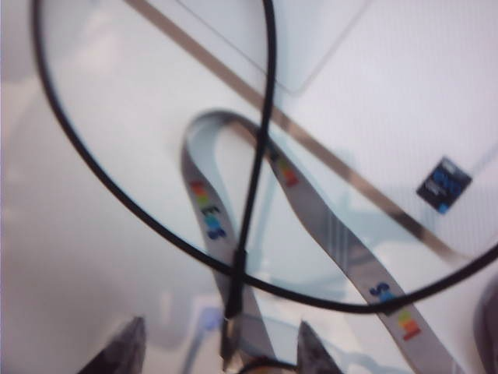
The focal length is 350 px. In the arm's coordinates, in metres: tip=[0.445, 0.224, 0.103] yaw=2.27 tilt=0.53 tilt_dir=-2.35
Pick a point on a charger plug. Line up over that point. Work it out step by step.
Charger plug: pixel (229, 299)
Going straight down, the gripper lands at: (240, 273)
Offset right in the image ≈ -0.004 m
Offset up in the image ≈ -0.011 m
Image right, in the arm's axes = (cos(yaw), sin(yaw)) = (cos(2.27), sin(2.27)) = (-0.644, 0.765)
Image up, in the arm's axes = (-sin(yaw), cos(yaw)) = (-0.765, -0.644)
Move = offset right × image right + offset up × image up = -0.004 × (-0.644, 0.765) + (-0.011) × (-0.765, -0.644) = (0.011, 0.004) m
Target = tip + move = (0.445, 0.224) + (0.011, 0.004) = (0.456, 0.228) m
Distance to move = √(0.011² + 0.004²) = 0.012 m
Lined up before moving (within 0.02 m)? 0.012 < 0.02, so yes
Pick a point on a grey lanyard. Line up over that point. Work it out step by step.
Grey lanyard: pixel (342, 257)
Going straight down, the gripper lands at: (240, 273)
Offset right in the image ≈ 0.043 m
Offset up in the image ≈ 0.007 m
Image right, in the arm's axes = (cos(yaw), sin(yaw)) = (cos(2.27), sin(2.27)) = (-0.644, 0.765)
Image up, in the arm's axes = (-sin(yaw), cos(yaw)) = (-0.765, -0.644)
Move = offset right × image right + offset up × image up = 0.043 × (-0.644, 0.765) + 0.007 × (-0.765, -0.644) = (-0.033, 0.028) m
Target = tip + move = (0.445, 0.224) + (-0.033, 0.028) = (0.412, 0.252) m
Distance to move = √((-0.033)² + 0.028²) = 0.043 m
Lined up before moving (within 0.02 m)? 0.043 ≥ 0.02, so no
